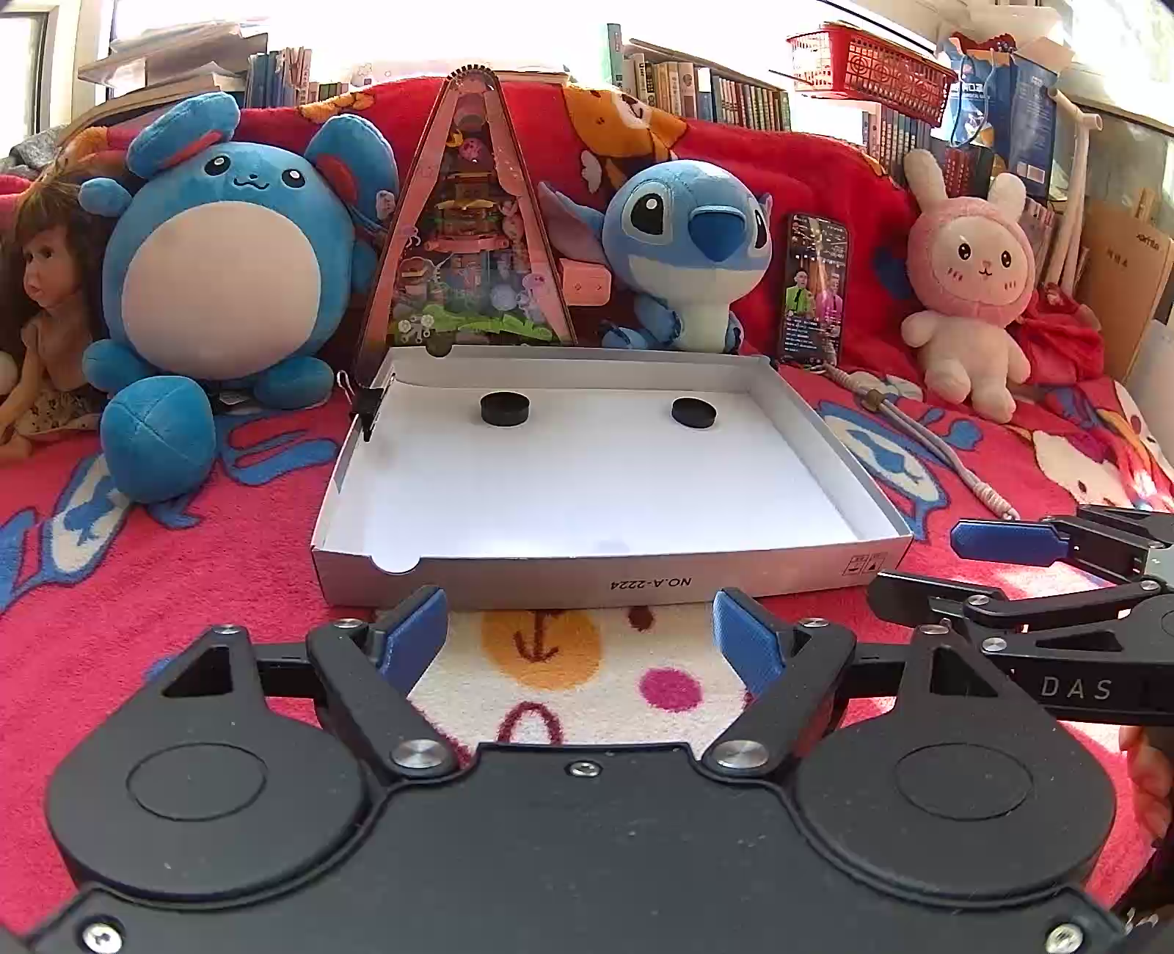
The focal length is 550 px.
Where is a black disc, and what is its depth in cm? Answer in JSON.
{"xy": [503, 409], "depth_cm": 36.3}
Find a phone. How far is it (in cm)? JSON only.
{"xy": [817, 243], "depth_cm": 51.1}
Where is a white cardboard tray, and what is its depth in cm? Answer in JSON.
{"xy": [601, 501], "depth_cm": 31.2}
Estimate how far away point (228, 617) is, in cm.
20.7
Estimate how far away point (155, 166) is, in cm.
24.5
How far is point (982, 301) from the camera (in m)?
0.470
